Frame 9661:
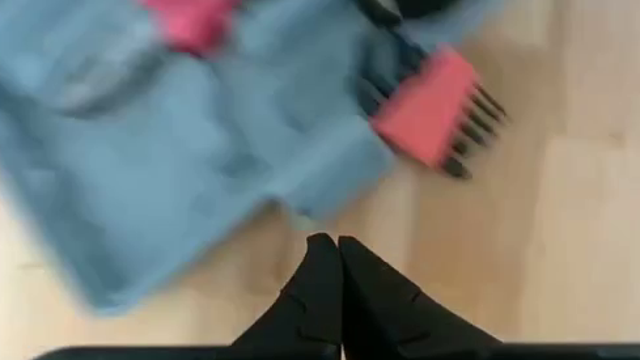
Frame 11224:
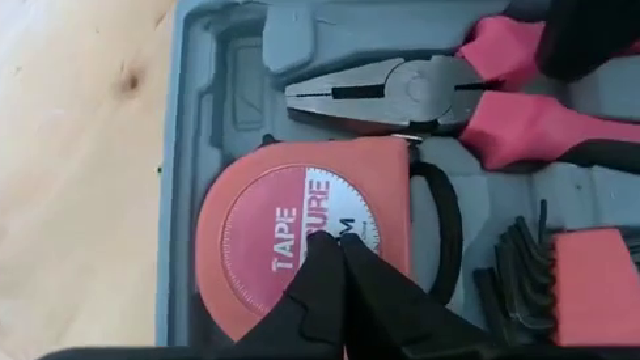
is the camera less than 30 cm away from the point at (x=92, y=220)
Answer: yes
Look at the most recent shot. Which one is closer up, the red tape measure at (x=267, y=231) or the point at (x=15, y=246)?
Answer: The red tape measure at (x=267, y=231) is in front.
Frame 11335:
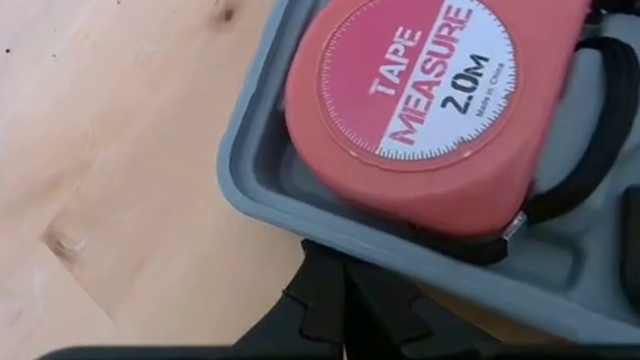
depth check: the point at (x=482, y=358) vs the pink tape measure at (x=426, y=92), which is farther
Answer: The pink tape measure at (x=426, y=92) is farther.
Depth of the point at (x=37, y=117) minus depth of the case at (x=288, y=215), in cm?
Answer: The point at (x=37, y=117) sits 5.7 cm further back.
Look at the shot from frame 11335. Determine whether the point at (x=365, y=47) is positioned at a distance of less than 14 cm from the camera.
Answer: yes
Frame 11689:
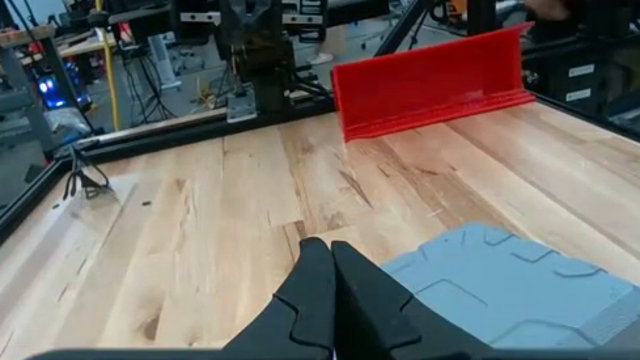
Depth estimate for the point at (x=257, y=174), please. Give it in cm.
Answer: 55.3 cm from the camera.
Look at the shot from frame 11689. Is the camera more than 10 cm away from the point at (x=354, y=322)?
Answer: no
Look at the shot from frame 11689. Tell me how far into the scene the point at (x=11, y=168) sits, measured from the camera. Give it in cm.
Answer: 340.3 cm, roughly.
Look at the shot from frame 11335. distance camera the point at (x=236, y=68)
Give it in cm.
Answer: Around 14.0 cm.
